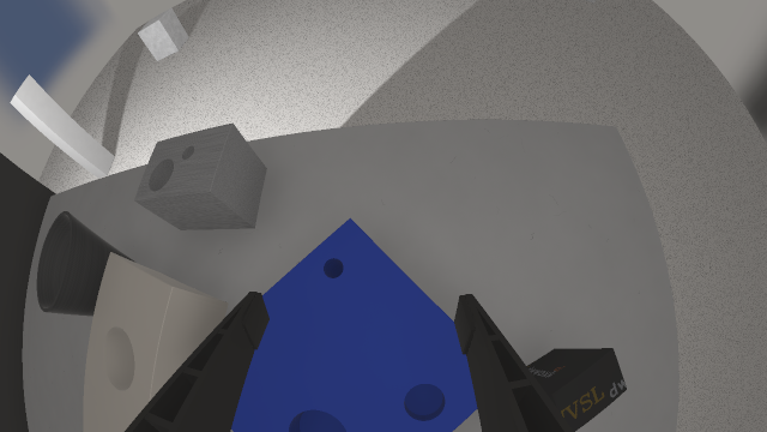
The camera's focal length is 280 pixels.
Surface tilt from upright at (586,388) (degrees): 90 degrees
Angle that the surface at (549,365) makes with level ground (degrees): 90 degrees
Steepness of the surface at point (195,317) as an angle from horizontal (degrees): 90 degrees
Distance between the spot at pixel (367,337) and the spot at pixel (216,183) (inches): 5 in
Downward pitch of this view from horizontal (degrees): 66 degrees
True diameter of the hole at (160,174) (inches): 1 in
